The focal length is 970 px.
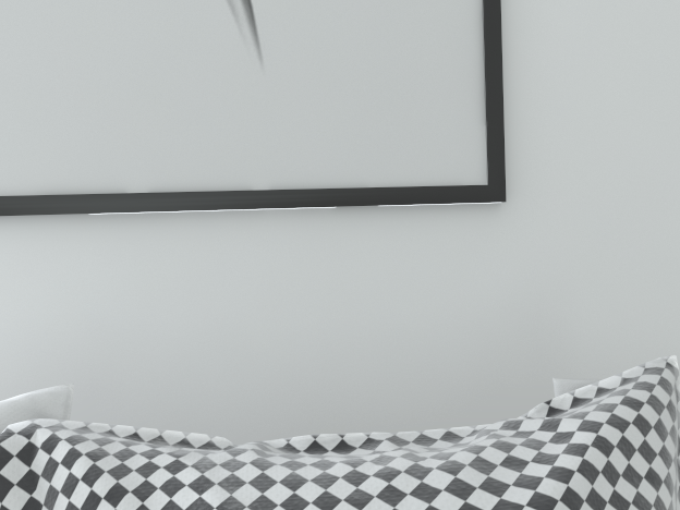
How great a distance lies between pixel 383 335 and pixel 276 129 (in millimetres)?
253

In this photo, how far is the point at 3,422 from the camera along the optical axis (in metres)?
0.72

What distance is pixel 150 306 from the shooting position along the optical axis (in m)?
1.03

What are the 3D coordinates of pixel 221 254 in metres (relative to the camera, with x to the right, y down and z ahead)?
(-0.13, 0.00, 1.04)

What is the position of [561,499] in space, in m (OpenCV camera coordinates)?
(0.15, 0.16, 0.62)

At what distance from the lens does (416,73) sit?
1.07m

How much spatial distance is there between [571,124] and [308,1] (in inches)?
13.0

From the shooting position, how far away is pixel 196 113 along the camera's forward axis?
103cm

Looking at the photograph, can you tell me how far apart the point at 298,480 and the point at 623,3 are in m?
0.74

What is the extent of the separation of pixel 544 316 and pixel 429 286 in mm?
144

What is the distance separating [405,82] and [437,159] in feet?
0.30

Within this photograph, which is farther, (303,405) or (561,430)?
(303,405)

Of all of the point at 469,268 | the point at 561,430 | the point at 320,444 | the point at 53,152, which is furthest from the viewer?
the point at 469,268

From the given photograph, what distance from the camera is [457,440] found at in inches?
29.0

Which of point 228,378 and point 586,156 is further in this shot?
point 586,156

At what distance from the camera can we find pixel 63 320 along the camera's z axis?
1.02m

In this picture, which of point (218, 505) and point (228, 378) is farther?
point (228, 378)

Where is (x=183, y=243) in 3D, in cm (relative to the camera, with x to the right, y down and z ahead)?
(-16, -1, 104)

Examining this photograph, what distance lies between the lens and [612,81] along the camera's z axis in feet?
3.67

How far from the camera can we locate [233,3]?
1031 mm

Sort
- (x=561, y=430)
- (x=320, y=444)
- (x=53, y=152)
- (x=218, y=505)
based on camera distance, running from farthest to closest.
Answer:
1. (x=53, y=152)
2. (x=320, y=444)
3. (x=561, y=430)
4. (x=218, y=505)

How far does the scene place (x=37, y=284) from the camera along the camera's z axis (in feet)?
3.32

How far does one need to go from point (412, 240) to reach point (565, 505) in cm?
50
